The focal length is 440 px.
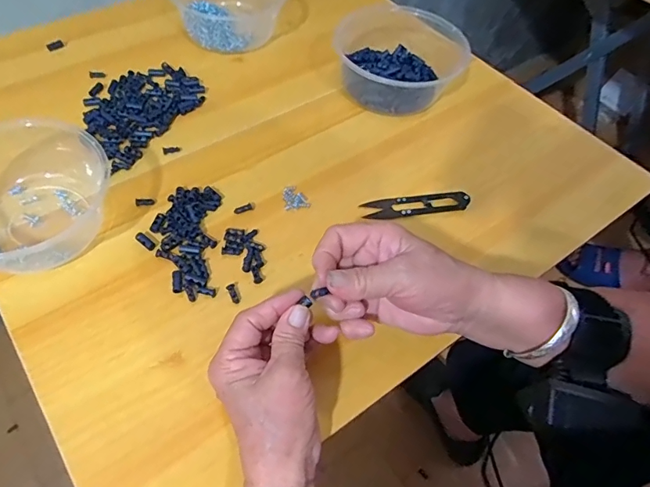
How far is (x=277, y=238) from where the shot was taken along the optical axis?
1.274 feet

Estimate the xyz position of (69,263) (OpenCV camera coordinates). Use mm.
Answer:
(-212, 17, 343)

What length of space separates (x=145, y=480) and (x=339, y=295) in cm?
17.3

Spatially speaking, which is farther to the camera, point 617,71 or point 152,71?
point 617,71

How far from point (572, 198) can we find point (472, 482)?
50.3cm

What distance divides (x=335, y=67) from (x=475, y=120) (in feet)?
0.547

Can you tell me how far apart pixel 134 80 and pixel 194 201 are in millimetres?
186

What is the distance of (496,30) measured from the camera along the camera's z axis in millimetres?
1246

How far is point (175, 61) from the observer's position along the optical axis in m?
0.499

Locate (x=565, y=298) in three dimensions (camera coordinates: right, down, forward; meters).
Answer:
(0.153, 0.037, 0.305)

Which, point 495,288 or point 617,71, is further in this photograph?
point 617,71

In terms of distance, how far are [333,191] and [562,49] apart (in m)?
1.135

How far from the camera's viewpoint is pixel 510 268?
40.5 cm

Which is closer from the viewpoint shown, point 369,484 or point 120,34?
point 120,34

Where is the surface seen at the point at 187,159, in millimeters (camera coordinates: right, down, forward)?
(-136, -82, 425)

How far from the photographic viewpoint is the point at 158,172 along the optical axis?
0.410 metres

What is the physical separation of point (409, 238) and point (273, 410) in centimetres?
13.8

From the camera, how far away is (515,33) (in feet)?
4.070

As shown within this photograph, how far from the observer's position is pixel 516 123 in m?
0.524

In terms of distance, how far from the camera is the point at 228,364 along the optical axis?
0.863 feet

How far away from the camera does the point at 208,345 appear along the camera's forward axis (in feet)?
1.058

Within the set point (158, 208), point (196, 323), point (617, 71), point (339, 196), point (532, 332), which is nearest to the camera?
point (532, 332)

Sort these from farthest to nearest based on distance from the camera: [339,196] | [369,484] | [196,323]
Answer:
[369,484] > [339,196] > [196,323]
